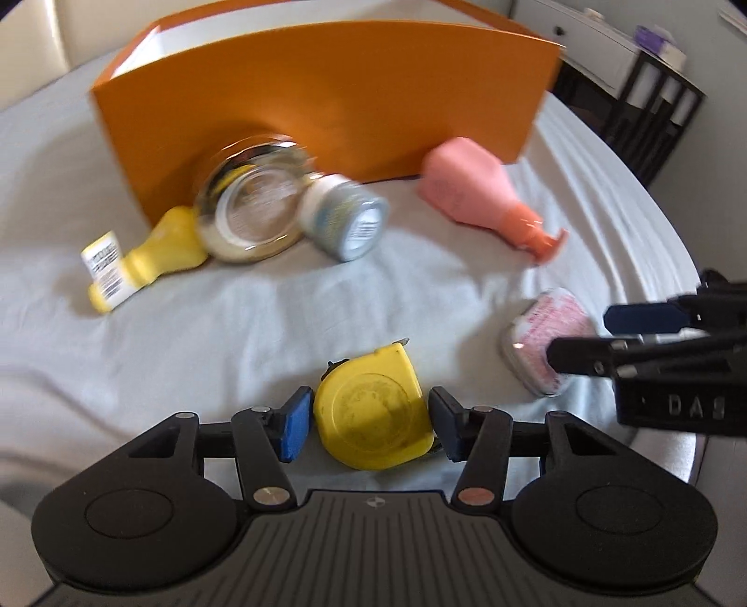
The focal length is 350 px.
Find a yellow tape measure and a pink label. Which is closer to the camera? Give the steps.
Yellow tape measure: pixel (374, 420), depth ~ 13.0 cm
Pink label: pixel (537, 327), depth ~ 17.1 cm
Compare the depths: 13.0 < 17.1
Closer: yellow tape measure
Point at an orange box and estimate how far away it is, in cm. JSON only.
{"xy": [327, 94], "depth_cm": 16.3}
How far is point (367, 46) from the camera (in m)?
0.14
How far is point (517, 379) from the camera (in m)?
0.17
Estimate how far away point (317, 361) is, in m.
0.17
